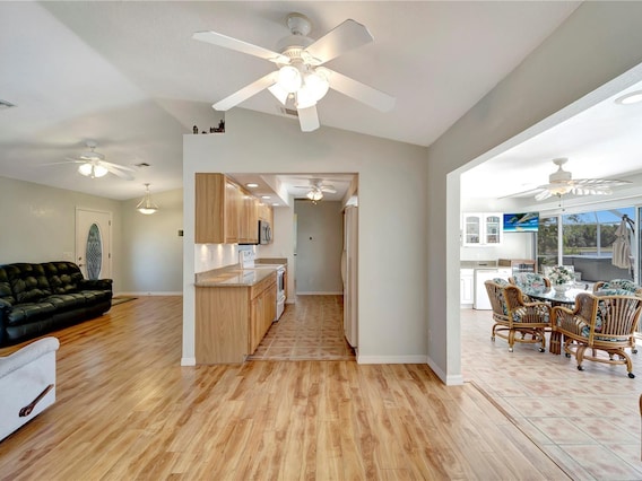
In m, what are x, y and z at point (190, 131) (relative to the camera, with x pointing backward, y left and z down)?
(-4.68, 1.98, -1.66)

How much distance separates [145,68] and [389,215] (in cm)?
286

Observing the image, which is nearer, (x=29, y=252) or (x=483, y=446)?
(x=483, y=446)

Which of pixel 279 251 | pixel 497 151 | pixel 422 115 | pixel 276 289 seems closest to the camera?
pixel 497 151

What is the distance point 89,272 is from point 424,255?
7587 millimetres

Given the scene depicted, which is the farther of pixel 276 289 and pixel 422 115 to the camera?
pixel 276 289

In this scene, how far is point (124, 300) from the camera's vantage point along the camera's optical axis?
24.4 ft

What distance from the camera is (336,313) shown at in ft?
20.1

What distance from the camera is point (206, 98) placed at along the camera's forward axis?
3450mm

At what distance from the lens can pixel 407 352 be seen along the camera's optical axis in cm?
359

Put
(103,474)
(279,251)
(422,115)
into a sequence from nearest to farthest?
(103,474) < (422,115) < (279,251)

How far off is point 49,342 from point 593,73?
4.12 meters

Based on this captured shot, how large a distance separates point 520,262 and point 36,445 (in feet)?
26.2

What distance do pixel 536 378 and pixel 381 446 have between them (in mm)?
2136

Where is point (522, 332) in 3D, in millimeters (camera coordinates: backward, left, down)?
(-4307, -2875, 1310)

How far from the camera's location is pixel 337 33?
1378mm

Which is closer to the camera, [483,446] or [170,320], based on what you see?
[483,446]

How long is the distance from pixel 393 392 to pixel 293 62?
2.85m

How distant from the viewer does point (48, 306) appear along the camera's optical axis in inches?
188

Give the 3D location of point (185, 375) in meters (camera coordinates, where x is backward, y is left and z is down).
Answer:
(-3.31, 1.45, 1.45)

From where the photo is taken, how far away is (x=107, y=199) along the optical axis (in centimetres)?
776

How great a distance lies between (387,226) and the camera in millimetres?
3596

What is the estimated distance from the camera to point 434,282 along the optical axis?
11.1 ft
